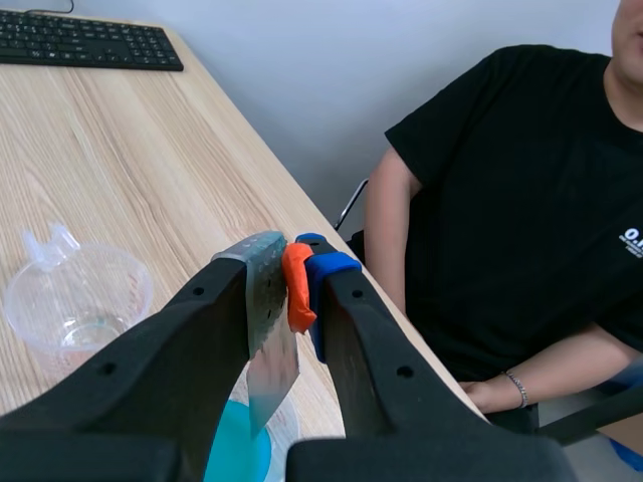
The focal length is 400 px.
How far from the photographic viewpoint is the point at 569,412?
4.874 ft

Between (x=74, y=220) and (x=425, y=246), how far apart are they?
513 mm

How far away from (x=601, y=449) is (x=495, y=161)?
5.127 ft

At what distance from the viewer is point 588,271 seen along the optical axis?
58.0 centimetres

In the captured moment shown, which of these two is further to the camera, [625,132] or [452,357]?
[452,357]

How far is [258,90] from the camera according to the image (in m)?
0.830

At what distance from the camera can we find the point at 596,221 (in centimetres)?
55.5

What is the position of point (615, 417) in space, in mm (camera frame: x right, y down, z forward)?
(771, 479, 1040)

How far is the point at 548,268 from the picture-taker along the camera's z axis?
0.592 metres

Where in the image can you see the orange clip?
[298,291]

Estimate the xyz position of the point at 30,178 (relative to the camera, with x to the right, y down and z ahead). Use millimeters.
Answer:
(-330, -67, 431)

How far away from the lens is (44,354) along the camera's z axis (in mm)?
327

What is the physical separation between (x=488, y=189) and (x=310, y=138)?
44.2cm

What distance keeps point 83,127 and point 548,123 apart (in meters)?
0.643

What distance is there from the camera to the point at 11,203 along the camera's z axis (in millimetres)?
404

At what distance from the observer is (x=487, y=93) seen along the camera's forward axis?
1.999 feet

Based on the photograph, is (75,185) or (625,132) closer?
(75,185)

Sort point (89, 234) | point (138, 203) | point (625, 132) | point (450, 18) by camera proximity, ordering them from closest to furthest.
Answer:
point (89, 234), point (138, 203), point (625, 132), point (450, 18)
